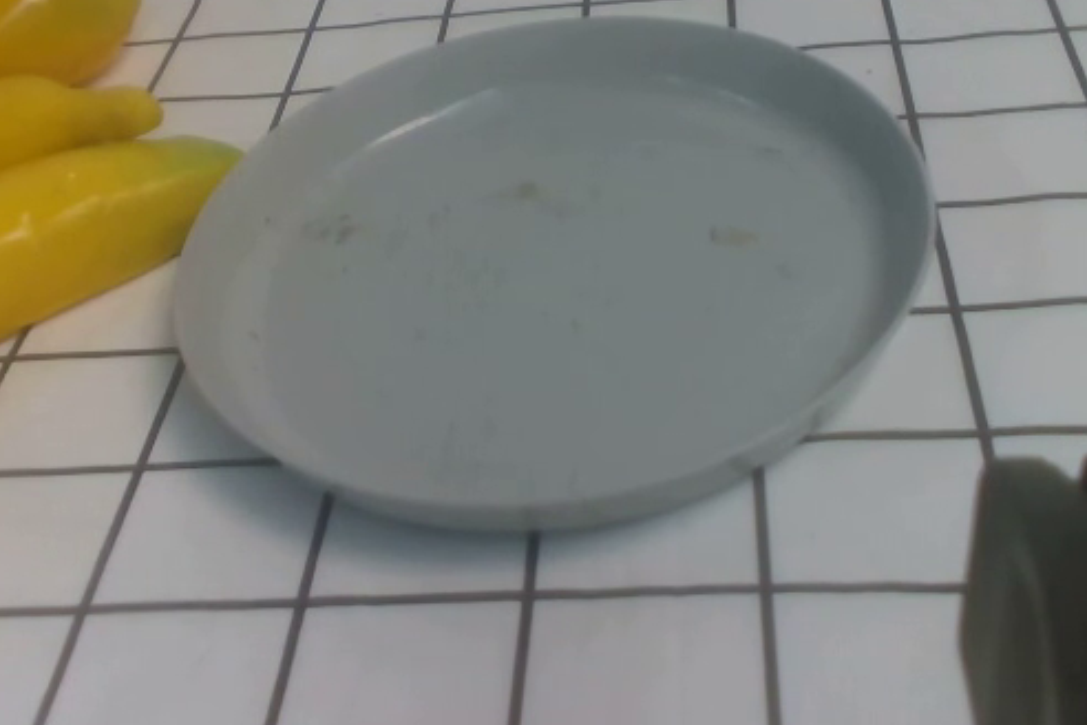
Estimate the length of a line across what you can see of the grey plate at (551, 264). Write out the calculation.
Actual size ≈ 18.3 cm
Edge pixels: (177, 274), (926, 274)
Apparent size = 926 − 177 = 749 px
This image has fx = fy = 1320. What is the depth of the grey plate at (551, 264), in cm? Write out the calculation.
Depth = focal length × actual size ÷ apparent size = 1320 × 18.3 ÷ 749 = 32.3 cm
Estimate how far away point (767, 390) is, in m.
0.301
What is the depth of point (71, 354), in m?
0.341
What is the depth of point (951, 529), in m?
0.271
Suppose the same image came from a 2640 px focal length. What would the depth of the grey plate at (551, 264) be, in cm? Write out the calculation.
Depth = focal length × actual size ÷ apparent size = 2640 × 18.3 ÷ 749 = 64.5 cm
